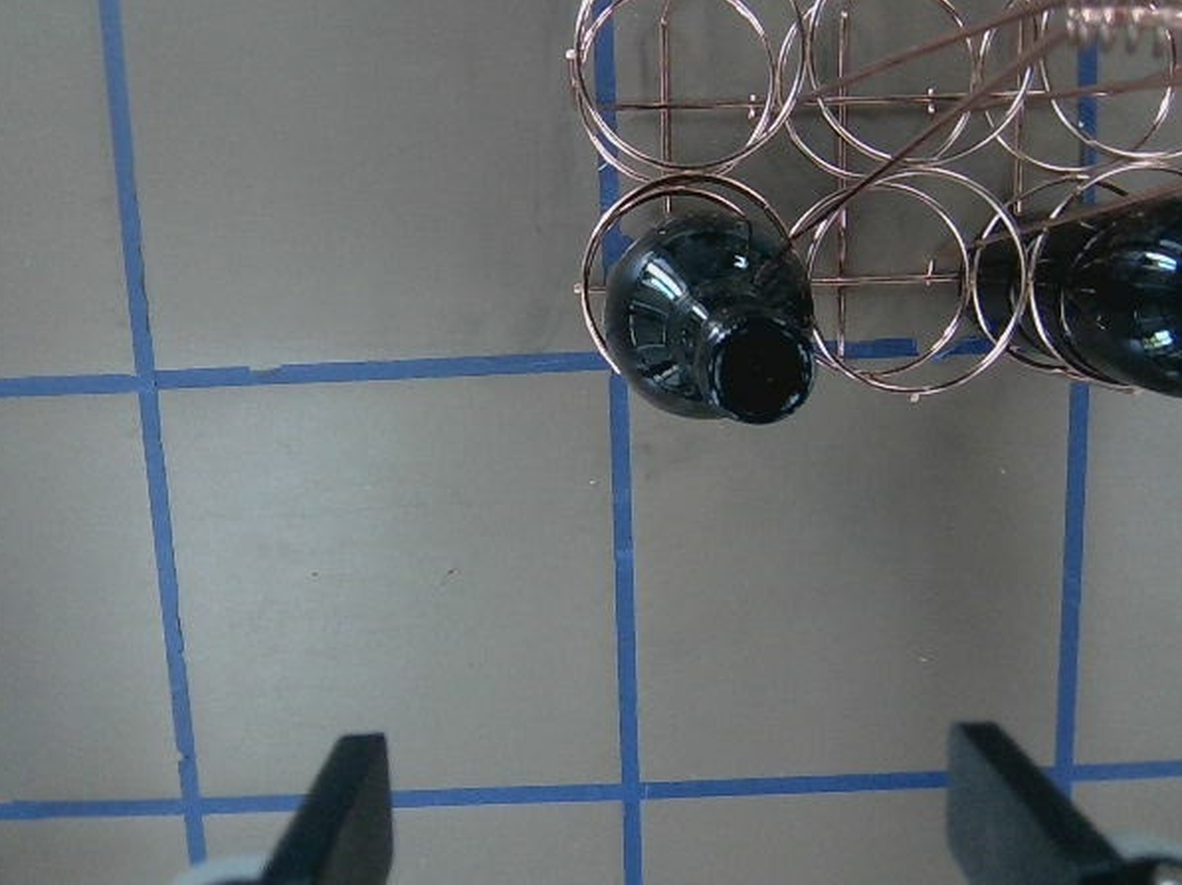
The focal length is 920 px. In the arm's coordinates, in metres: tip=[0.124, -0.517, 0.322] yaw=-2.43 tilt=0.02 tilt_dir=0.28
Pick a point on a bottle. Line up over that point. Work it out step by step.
Bottle: at (1129, 282)
Where the gripper would land: (630, 469)
Offset right in the picture: about 0.168 m
Offset up in the picture: about 0.086 m
Picture right, in the arm's axes = (cos(yaw), sin(yaw)) = (cos(-2.43), sin(-2.43)) = (-0.757, -0.653)
Picture up, in the arm's axes = (-sin(yaw), cos(yaw)) = (0.653, -0.757)
Move = offset right * picture right + offset up * picture up = 0.168 * (-0.757, -0.653) + 0.086 * (0.653, -0.757) = (-0.071, -0.175) m
New position = tip + move = (0.124, -0.517) + (-0.071, -0.175) = (0.053, -0.692) m
Length of the move = sqrt((-0.071)^2 + (-0.175)^2) = 0.189 m
Already lined up (within 0.02 m)? 0.189 >= 0.02, so no
